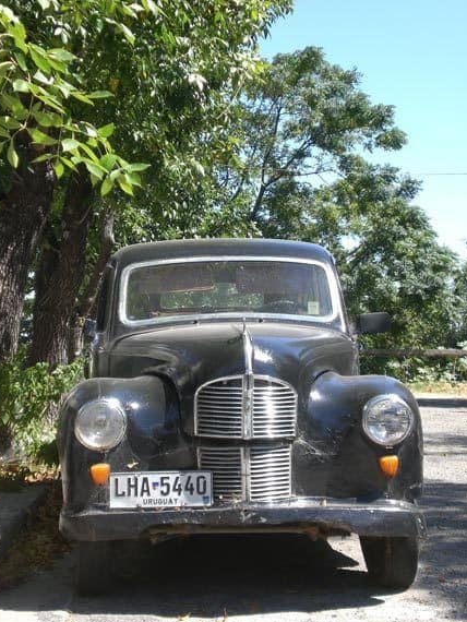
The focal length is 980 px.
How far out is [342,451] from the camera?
5.00 m

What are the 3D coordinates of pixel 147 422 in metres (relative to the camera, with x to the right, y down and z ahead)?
(-0.44, 0.57, 5.02)

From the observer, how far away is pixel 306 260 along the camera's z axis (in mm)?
6689

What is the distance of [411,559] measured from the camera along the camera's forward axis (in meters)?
5.15

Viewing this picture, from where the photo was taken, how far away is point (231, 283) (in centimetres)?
648

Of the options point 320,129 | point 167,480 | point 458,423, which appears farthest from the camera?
point 320,129

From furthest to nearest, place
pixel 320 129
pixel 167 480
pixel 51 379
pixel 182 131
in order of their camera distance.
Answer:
pixel 320 129, pixel 182 131, pixel 51 379, pixel 167 480

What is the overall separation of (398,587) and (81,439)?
1.88m

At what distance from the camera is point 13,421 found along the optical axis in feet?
27.9

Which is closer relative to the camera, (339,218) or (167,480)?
(167,480)

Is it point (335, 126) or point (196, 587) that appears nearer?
point (196, 587)

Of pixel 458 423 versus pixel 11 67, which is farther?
pixel 458 423

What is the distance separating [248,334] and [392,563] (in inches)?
56.1

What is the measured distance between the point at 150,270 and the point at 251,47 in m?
6.66

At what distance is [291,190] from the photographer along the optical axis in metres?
32.4

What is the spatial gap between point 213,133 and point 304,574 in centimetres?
853

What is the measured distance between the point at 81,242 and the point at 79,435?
7.24m

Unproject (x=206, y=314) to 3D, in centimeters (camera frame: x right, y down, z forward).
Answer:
(-17, 2, 624)

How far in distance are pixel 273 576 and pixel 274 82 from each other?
28.3 meters

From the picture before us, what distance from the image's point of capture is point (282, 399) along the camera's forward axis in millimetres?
5029

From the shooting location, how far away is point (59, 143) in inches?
221

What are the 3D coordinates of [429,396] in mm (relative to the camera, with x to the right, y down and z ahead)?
(4752, 2078, 23836)

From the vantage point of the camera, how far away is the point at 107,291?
670 cm
